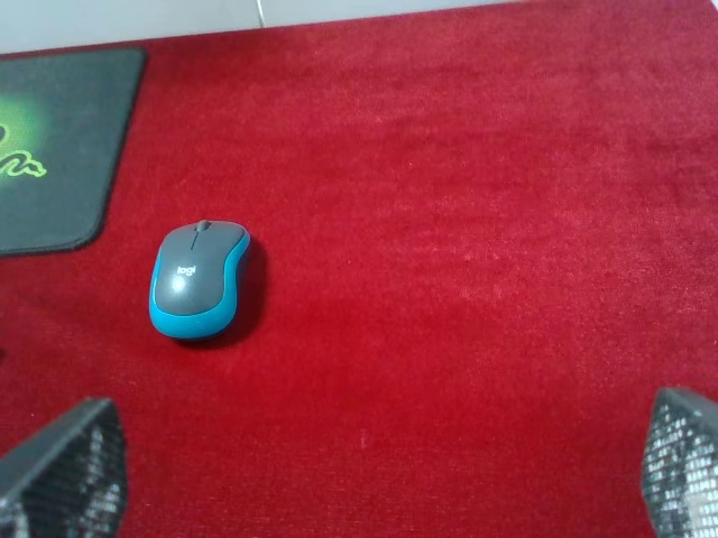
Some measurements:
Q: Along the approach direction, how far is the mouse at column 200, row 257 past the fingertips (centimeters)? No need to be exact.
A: 30 centimetres.
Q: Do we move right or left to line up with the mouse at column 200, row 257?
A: Left.
